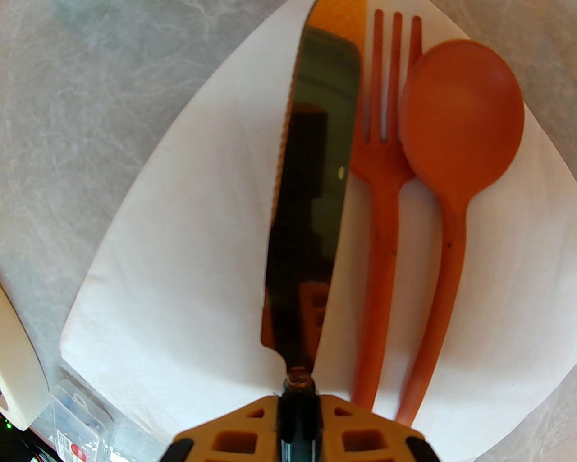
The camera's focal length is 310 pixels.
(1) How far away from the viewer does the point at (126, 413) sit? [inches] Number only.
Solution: 4.7
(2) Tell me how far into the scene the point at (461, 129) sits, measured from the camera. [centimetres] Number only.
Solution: 6.2
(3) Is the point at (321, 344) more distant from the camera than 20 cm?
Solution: No
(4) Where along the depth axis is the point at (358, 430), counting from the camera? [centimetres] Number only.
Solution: 6.7
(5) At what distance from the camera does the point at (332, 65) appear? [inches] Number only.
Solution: 2.4
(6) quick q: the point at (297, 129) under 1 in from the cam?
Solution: No
